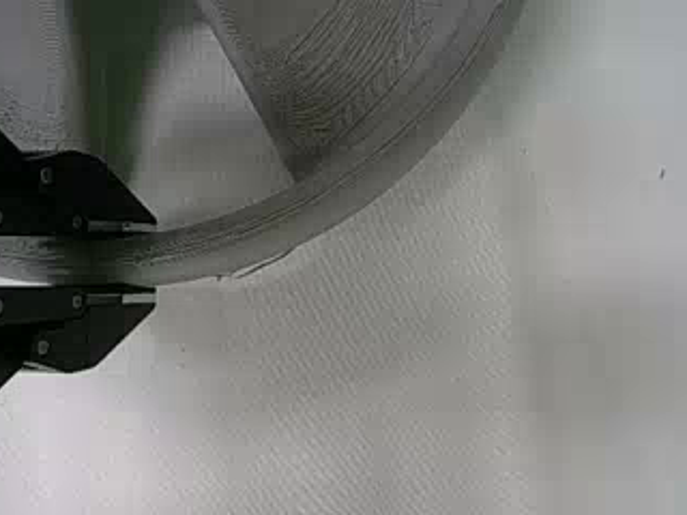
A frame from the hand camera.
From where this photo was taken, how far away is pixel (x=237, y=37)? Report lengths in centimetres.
17.2cm
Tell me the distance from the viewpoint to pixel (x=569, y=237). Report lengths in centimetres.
18.0cm
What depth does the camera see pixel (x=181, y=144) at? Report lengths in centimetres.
18.1cm
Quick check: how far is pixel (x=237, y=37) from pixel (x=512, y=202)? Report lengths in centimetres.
12.2cm
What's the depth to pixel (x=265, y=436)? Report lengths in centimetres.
18.0cm
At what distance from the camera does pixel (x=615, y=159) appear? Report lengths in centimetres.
18.1cm
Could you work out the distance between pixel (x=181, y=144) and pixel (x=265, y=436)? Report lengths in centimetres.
11.9cm
